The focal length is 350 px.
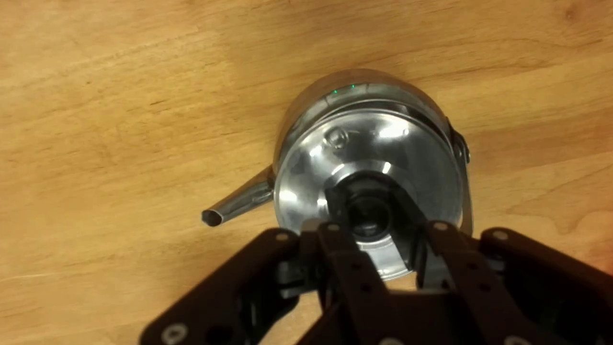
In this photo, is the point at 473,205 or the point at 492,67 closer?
the point at 492,67

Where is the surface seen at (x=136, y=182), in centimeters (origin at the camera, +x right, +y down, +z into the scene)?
(-13.6, 0.7, 28.0)

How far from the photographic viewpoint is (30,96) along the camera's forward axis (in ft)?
0.825

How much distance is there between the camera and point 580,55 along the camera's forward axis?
0.809 feet

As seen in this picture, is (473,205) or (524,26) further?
(473,205)

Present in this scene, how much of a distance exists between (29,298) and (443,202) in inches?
14.61

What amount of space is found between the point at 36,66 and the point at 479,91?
0.313m

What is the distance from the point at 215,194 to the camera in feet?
0.938

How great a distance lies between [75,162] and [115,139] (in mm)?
39

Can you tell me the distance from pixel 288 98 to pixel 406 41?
0.297 ft

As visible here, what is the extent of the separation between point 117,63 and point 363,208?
20.3cm

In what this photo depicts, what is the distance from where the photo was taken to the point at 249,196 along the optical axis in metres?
0.194

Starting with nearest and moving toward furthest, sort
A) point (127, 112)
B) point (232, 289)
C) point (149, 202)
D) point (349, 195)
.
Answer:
point (232, 289)
point (349, 195)
point (127, 112)
point (149, 202)

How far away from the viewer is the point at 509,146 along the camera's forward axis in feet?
0.896

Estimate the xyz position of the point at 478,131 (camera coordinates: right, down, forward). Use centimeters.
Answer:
(13.0, -3.3, 26.8)

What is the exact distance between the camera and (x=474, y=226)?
30.1 centimetres

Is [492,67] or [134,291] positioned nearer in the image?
[492,67]

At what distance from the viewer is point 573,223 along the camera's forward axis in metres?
0.301

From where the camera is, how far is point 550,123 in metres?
0.266

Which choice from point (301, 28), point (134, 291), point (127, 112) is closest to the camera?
point (301, 28)

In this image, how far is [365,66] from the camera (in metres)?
0.248

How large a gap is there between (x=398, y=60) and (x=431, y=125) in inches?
4.05

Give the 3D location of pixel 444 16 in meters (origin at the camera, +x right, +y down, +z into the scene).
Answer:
(0.092, -0.106, 0.236)
